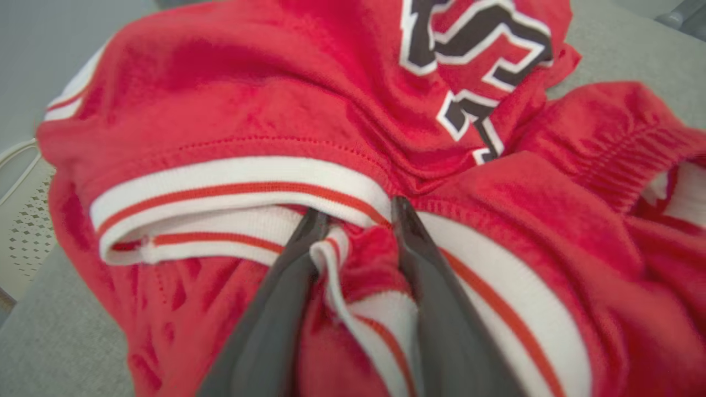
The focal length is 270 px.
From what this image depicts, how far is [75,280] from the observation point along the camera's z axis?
114 mm

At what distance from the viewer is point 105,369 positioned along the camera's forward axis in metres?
0.10

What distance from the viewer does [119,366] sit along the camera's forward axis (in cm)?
10.1

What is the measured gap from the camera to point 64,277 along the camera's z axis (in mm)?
116

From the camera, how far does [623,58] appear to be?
149 millimetres

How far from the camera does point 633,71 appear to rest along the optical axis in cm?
14.5

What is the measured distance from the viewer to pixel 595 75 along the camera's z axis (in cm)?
14.3

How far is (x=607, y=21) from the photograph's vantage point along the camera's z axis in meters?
0.16

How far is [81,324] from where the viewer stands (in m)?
0.11
